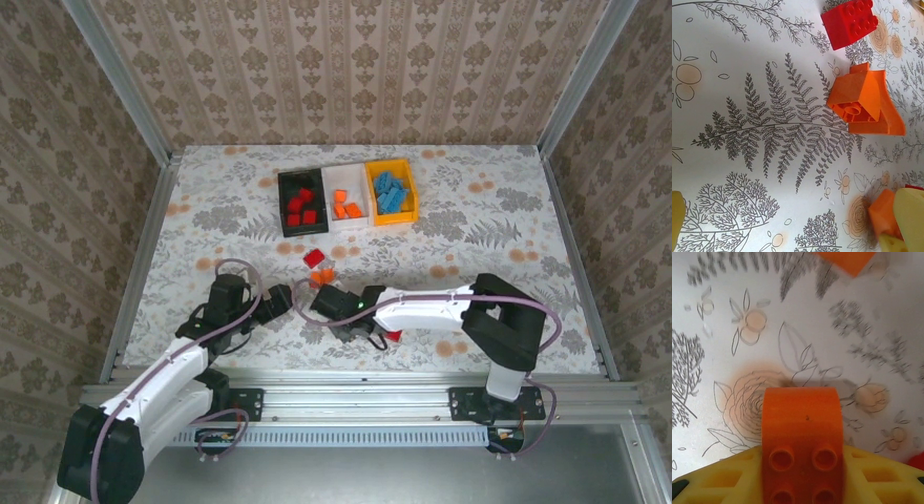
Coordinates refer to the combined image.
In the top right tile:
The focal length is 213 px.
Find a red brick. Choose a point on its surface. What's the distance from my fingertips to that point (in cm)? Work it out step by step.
Where the fingertips would meet: pixel (789, 199), depth ≈ 9.4 cm
Red brick: pixel (848, 20), depth ≈ 17.0 cm
Forward = object depth − fingertip depth = 17.0 − 9.4 = 7.6 cm
Right of the fingertips ≈ 5.0 cm
Down from the fingertips ≈ -11.6 cm
Total distance = √(forward² + right² + down²) = √(7.6² + 5.0² + (-11.6)²) = 14.7 cm
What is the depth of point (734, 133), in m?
0.129
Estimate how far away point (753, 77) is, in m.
0.138
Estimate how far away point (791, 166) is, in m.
0.156
